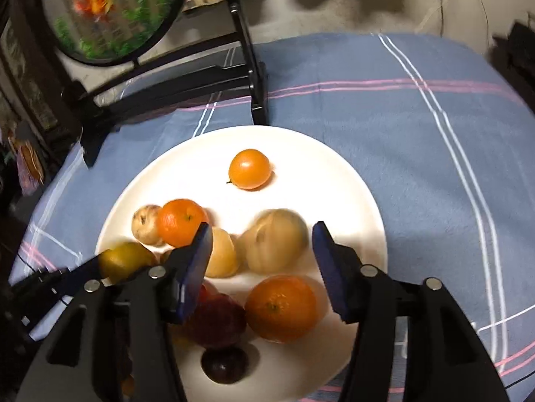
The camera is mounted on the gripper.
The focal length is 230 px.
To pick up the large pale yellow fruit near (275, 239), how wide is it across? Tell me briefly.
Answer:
About 0.051 meters.
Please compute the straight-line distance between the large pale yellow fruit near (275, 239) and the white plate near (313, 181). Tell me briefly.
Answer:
Roughly 0.068 meters in a straight line.
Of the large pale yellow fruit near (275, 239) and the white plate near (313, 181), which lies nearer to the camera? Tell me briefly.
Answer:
Going with the large pale yellow fruit.
